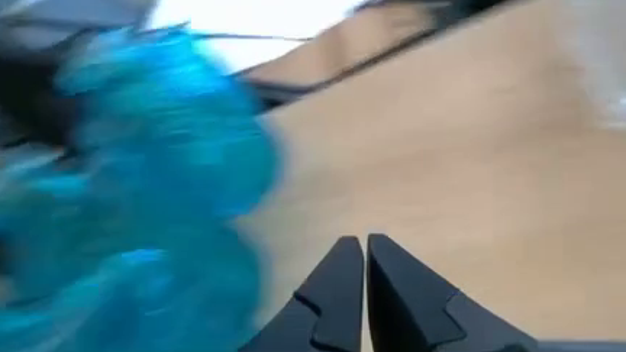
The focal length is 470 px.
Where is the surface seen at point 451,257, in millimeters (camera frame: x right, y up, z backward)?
(51, -30, -171)

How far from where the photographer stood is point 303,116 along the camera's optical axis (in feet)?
0.83

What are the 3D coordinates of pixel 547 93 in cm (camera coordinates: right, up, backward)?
(9.2, 3.3, -18.3)

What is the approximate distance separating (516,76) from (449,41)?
0.137 ft

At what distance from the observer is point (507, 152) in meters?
0.18

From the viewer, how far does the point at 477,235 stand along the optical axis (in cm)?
17.1

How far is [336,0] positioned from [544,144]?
0.45 metres

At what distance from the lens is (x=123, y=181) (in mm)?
175

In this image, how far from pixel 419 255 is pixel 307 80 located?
364mm

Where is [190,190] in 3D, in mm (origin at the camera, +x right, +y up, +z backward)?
(-50, -6, -191)

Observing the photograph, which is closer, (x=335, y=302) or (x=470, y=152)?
(x=335, y=302)

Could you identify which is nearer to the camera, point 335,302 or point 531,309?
point 335,302

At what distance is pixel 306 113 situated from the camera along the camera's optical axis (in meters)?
0.25

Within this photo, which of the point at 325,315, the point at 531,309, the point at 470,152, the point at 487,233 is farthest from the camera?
the point at 470,152

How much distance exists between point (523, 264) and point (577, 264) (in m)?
0.02

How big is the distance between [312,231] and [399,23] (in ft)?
1.10

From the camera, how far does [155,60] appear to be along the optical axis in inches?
7.69

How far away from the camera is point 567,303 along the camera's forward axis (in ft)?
0.47

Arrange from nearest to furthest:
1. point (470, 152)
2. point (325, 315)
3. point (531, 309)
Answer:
1. point (325, 315)
2. point (531, 309)
3. point (470, 152)

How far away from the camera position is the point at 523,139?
179mm

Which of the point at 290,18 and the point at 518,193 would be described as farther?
the point at 290,18

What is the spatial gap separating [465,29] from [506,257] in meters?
0.12

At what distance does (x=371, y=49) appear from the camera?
0.48 metres
